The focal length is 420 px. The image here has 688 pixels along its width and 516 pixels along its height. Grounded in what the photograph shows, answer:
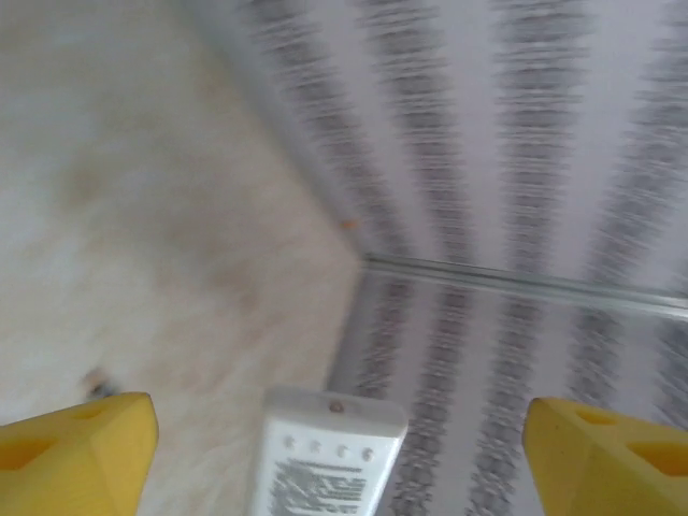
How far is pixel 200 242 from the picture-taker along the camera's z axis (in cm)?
50.4

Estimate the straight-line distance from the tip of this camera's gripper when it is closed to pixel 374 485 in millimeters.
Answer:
71

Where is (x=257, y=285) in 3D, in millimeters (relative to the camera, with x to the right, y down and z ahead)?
(-115, 35, 616)

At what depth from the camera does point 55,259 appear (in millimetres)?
356

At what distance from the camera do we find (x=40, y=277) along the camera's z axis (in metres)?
0.35

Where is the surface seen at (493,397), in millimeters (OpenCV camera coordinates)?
(302, 261, 810)

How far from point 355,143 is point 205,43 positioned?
0.822 feet

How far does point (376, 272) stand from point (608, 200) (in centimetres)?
52.5

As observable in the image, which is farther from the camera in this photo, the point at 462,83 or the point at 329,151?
the point at 329,151

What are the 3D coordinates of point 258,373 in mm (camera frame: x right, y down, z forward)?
(-120, 172, 649)

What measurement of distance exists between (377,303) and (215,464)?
0.51 m

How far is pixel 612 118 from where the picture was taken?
17.93 inches

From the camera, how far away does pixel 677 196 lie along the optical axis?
0.53m

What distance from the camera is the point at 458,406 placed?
82.5 centimetres

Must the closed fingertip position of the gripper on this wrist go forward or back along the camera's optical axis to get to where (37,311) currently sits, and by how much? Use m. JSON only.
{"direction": "forward", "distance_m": 0.255}

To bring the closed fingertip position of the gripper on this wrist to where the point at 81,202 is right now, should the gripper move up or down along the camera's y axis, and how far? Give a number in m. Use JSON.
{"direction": "up", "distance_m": 0.086}

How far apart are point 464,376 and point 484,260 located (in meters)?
0.24

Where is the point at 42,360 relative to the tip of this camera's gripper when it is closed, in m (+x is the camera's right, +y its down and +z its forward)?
(-0.253, 0.050, 0.264)

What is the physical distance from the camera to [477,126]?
52.8 centimetres

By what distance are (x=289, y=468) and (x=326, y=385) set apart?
0.75 m

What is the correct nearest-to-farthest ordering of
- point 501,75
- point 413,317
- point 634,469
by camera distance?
1. point 634,469
2. point 501,75
3. point 413,317

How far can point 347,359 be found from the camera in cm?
94.8

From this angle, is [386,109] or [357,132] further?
[357,132]

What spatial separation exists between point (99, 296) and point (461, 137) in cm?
46.4

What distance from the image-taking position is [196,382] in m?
0.53

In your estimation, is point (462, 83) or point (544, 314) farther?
point (544, 314)

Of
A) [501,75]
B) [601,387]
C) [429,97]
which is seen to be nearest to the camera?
[501,75]
